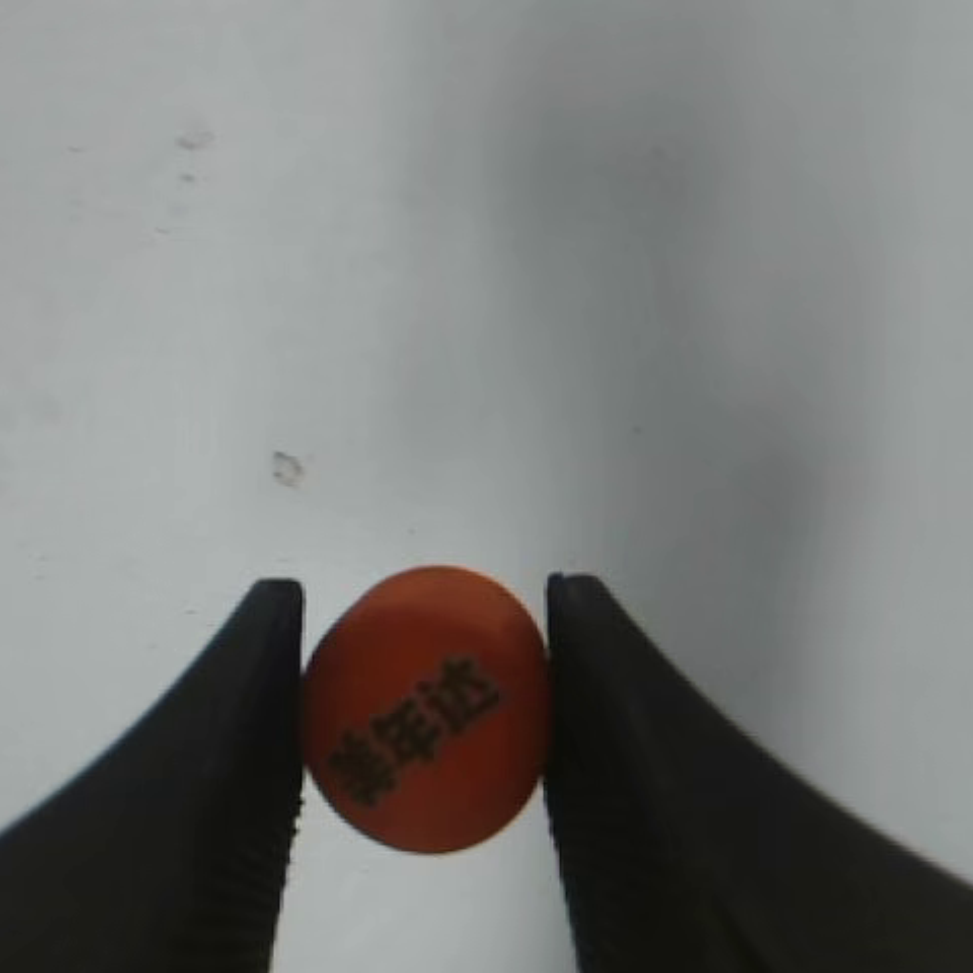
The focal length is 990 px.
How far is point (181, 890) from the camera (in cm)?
6.4
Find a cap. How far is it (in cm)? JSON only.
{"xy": [424, 704], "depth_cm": 10.5}
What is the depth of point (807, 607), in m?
0.237
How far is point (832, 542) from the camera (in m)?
0.236
